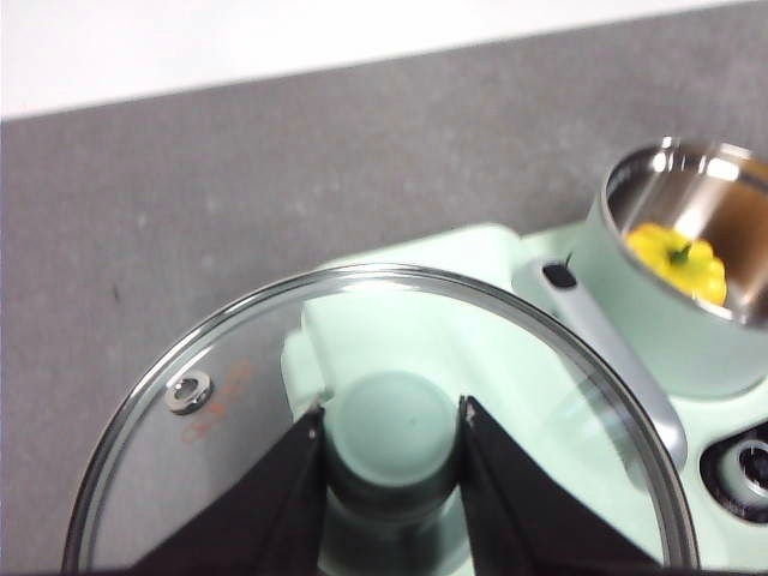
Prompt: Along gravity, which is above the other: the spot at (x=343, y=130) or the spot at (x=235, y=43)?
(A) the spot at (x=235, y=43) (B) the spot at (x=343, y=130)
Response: A

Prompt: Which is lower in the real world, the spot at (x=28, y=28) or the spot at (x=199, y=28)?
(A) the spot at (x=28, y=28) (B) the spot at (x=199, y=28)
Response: B

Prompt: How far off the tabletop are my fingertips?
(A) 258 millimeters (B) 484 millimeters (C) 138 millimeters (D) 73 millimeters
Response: A

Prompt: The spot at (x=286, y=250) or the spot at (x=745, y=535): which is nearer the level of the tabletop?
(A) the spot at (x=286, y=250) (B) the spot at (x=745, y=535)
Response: A

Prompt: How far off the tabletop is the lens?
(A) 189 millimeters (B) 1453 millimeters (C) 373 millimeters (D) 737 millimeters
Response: C

